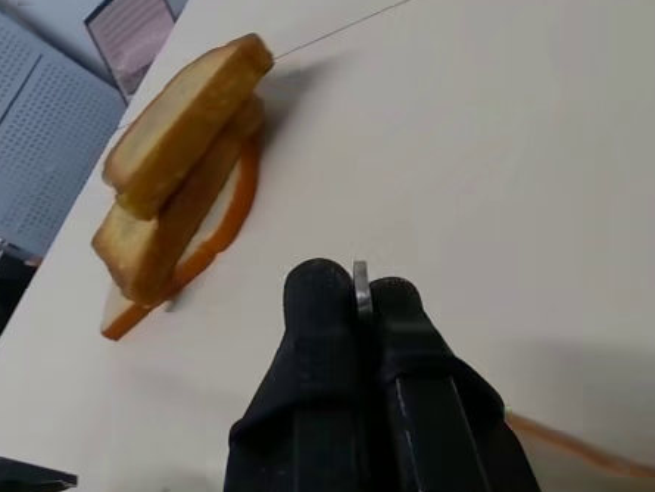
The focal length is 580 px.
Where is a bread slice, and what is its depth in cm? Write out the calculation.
Position in the image: (161, 146)
Edges: (119, 200), (249, 34)
Size in pixels = sqrt((249 - 119)^2 + (200 - 34)^2) = 211 px
Actual size ≈ 11.9 cm
Depth = focal length * actual size / size in pixels = 580 * 11.9 / 211 = 32.7 cm
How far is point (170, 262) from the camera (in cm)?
33.2
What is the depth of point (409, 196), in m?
0.22
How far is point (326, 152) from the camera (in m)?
0.29
